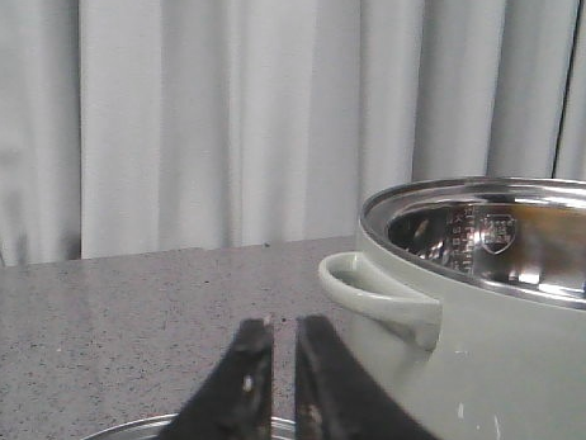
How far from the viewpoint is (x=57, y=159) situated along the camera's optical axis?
2.087 ft

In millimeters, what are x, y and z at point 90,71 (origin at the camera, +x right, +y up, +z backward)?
(-198, 145, -609)

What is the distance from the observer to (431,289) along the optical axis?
29.1 centimetres

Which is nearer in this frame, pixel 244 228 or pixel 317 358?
pixel 317 358

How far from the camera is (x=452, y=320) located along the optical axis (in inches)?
11.21

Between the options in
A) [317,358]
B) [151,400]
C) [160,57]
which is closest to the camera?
[317,358]

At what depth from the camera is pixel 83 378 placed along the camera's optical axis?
45.0 cm

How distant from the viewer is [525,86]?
86.5 centimetres

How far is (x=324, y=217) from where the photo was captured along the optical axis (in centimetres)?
75.6

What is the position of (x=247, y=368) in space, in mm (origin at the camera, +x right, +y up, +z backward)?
(-7, -21, -90)

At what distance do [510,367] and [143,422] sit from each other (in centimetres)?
23.6

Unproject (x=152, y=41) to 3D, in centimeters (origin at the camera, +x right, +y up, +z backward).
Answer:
(-13.8, 17.6, -61.4)

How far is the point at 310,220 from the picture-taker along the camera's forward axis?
748 mm

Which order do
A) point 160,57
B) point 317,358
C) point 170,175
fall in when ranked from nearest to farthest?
point 317,358, point 160,57, point 170,175

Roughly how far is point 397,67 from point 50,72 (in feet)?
1.27

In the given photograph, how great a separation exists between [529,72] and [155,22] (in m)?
0.52

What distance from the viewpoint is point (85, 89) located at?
61.7 cm

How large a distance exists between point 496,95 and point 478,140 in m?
0.08

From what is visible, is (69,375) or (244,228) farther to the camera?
(244,228)

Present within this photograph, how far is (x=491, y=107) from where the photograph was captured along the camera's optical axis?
2.682 ft

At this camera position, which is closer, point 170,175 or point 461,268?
point 461,268

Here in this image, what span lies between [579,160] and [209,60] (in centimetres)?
58.1

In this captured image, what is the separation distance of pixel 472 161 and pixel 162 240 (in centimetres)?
41.6
